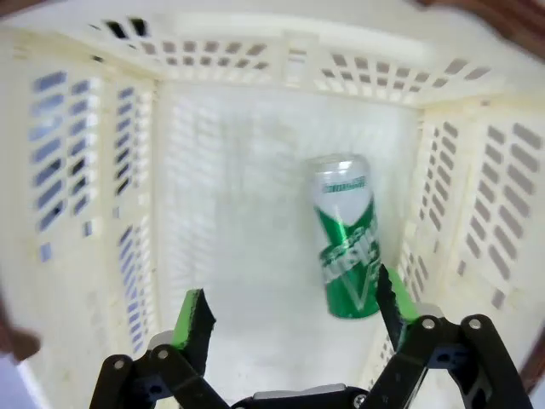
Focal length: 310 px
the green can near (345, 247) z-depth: 9.3 inches
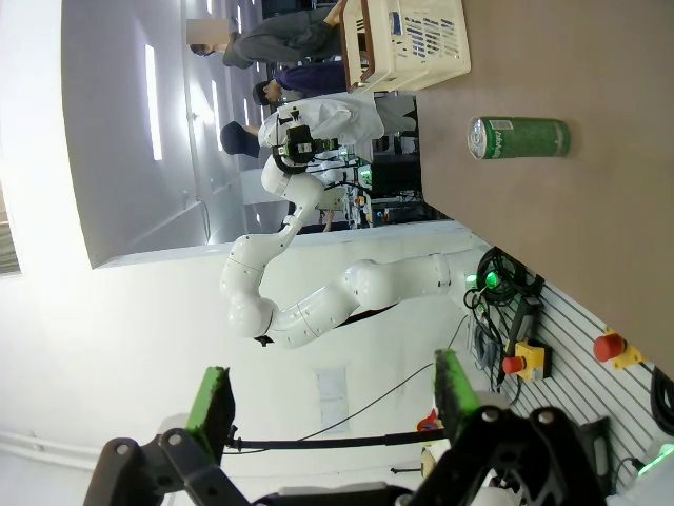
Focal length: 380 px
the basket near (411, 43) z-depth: 24.6 inches
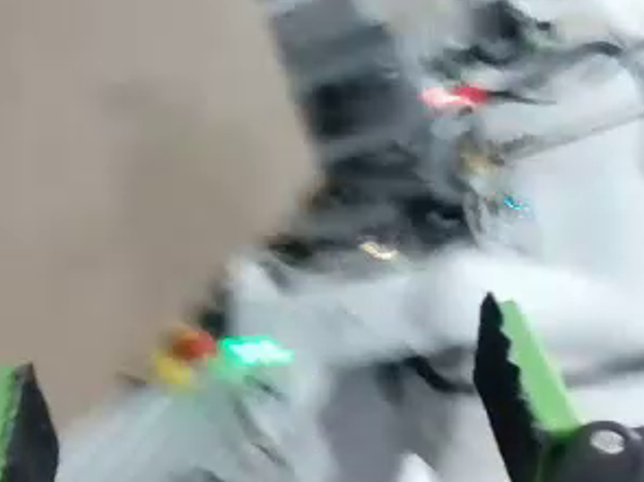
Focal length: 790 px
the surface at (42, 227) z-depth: 24.3 inches
